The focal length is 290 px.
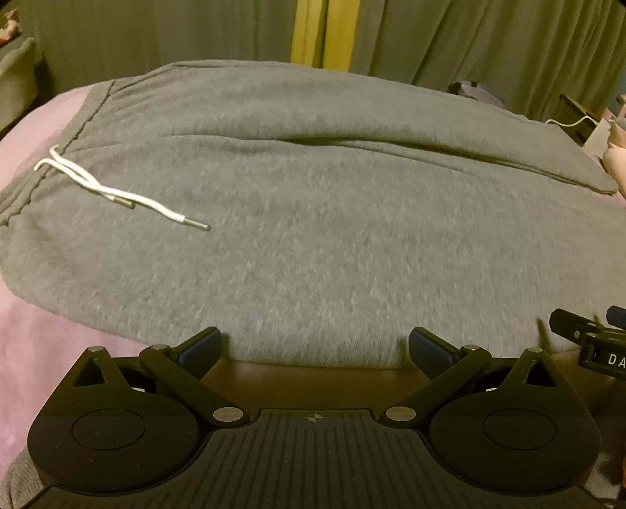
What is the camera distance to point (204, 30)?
2.804 ft

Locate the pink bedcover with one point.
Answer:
[35,345]

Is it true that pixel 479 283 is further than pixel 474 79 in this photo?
No

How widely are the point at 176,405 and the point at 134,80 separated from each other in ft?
1.558

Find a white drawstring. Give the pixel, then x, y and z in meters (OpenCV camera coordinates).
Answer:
[117, 194], at (-0.171, -0.056, 0.210)

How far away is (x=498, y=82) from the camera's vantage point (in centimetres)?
100.0

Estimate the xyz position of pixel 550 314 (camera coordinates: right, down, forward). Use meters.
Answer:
(0.188, 0.044, 0.179)

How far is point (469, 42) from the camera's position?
87.6cm

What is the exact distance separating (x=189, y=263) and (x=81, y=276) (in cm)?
8.9

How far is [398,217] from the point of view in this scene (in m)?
0.217

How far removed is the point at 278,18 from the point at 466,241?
1156mm

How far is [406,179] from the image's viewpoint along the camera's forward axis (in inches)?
9.41

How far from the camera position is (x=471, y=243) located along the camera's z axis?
211 mm

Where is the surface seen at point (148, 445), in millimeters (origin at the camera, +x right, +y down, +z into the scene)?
(-35, 39, 45)

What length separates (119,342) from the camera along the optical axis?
14.5 cm

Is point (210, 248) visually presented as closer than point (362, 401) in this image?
No

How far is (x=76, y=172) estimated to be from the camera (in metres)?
0.221

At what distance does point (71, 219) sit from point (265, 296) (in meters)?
0.193

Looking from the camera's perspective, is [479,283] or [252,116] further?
[252,116]
